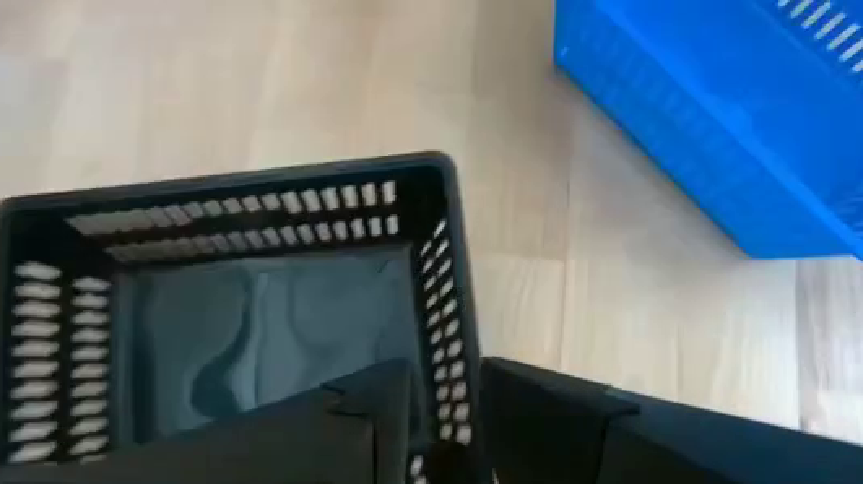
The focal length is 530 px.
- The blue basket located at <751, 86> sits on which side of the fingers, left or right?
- I'd say right.
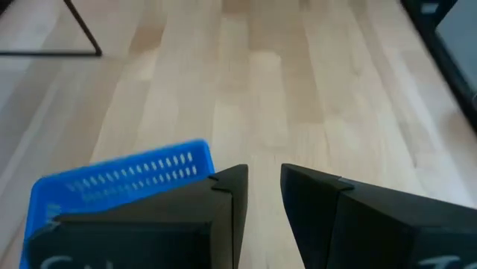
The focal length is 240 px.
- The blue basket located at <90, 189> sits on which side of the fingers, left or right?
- I'd say left.
